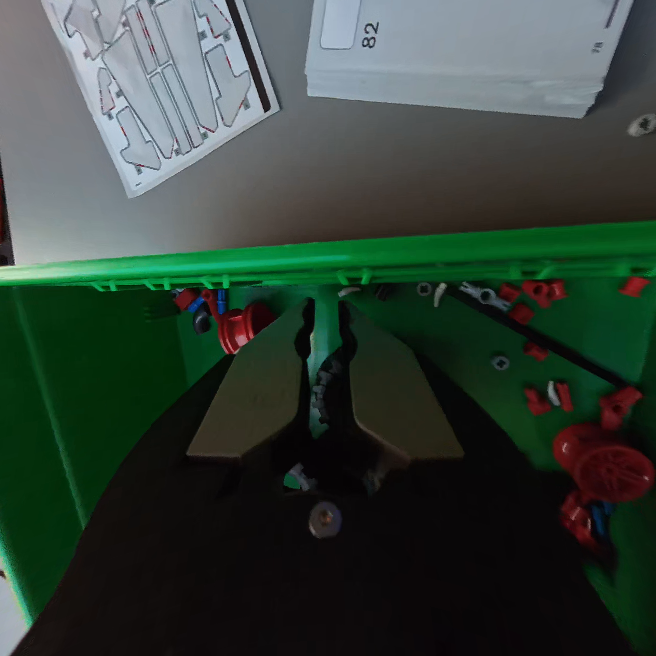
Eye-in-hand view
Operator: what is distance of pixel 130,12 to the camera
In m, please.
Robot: 0.151
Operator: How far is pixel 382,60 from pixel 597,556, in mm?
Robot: 283
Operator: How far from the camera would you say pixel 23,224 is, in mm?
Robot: 200
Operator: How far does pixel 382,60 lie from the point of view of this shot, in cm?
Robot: 12.8
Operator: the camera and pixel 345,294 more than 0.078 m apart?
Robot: Yes.
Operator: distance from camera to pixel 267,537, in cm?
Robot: 4.8
